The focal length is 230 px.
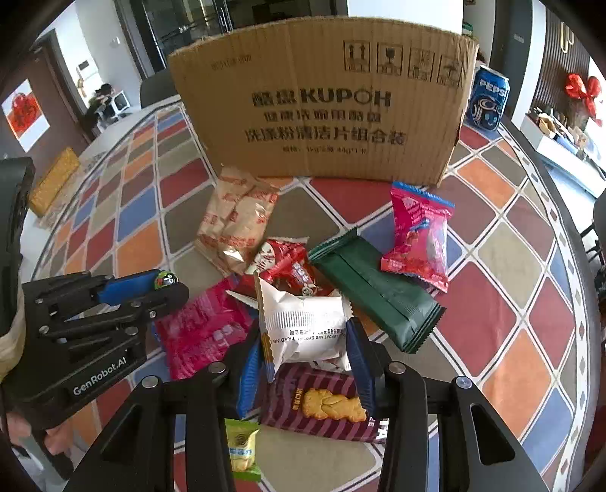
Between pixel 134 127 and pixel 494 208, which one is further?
pixel 134 127

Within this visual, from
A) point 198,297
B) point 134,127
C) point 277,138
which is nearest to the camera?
point 198,297

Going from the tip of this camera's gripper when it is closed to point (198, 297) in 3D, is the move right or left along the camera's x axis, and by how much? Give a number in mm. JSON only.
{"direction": "left", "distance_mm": 78}

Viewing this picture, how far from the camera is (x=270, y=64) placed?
0.378 feet

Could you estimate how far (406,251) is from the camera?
147 mm

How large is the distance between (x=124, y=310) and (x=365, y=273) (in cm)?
14.8

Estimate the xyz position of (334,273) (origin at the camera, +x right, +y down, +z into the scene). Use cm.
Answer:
(1.8, 0.8, 14.9)

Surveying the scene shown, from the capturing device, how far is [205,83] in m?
0.128

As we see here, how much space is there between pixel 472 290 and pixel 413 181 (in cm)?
11.2

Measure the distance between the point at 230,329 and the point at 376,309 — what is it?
9.3cm

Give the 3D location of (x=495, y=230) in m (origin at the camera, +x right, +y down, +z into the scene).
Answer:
(0.180, -0.029, 0.167)

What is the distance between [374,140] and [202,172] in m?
0.201

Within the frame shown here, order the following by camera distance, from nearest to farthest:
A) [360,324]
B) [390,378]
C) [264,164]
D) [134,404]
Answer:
1. [134,404]
2. [390,378]
3. [360,324]
4. [264,164]

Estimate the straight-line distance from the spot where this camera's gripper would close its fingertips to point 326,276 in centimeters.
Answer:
3.7

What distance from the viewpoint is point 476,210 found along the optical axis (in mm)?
180

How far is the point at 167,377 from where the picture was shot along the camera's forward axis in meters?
0.138

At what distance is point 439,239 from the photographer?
5.57 inches

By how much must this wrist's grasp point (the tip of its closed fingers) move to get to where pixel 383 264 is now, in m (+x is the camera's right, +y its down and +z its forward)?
(0.050, -0.034, 0.020)

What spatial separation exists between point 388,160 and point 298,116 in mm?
83

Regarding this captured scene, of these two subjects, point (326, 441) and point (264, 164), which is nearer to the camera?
point (326, 441)

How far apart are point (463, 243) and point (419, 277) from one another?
6.6cm

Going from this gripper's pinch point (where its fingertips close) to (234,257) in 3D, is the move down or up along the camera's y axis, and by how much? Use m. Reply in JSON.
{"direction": "up", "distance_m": 0.039}

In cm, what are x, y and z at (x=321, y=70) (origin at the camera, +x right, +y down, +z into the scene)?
(1.0, -12.6, 11.7)

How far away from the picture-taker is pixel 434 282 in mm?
142

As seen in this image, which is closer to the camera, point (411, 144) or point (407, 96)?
point (407, 96)

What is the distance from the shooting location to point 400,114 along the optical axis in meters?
0.136

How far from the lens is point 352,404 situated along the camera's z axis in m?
0.114
